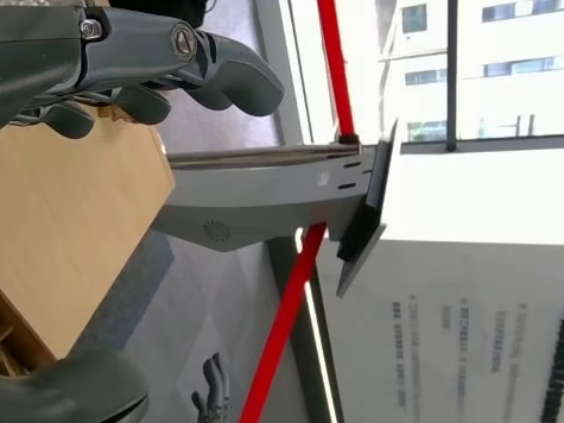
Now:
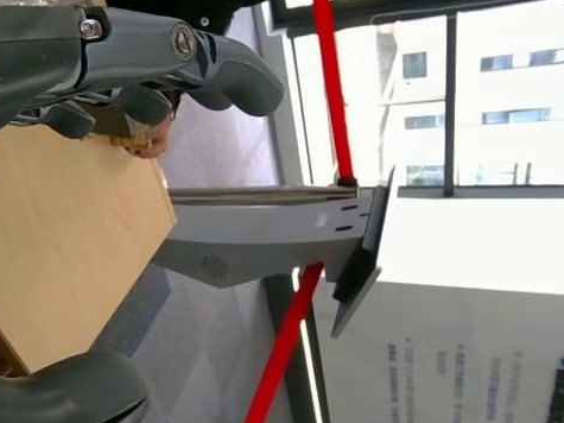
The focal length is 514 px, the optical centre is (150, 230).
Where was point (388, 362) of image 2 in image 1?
[393, 320]
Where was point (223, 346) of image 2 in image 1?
[228, 311]
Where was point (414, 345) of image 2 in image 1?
[419, 301]
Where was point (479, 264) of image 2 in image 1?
[482, 218]
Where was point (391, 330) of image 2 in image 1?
[396, 287]
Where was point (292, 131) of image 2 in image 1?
[290, 91]
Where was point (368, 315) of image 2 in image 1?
[373, 272]
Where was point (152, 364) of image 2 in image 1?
[158, 331]
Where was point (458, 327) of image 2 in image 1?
[462, 282]
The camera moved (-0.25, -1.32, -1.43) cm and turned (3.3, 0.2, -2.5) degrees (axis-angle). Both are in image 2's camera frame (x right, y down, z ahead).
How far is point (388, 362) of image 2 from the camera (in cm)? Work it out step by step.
Same point in image 1: (393, 320)
Lens distortion: small
With the camera's turn undone = (393, 320) rotated by (-3.3, -0.2, 2.5) degrees = (389, 361)
Parallax in x = 389 - 388 = 1 px, too small to triangulate
Depth by eye ≈ 281.8 cm
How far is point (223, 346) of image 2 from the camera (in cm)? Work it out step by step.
Same point in image 1: (228, 311)
Lens distortion: small
With the camera's turn undone = (228, 311) rotated by (-3.3, -0.2, 2.5) degrees = (223, 345)
Parallax in y = 345 - 346 = -1 px, too small to triangulate
Depth by eye ≈ 259.8 cm
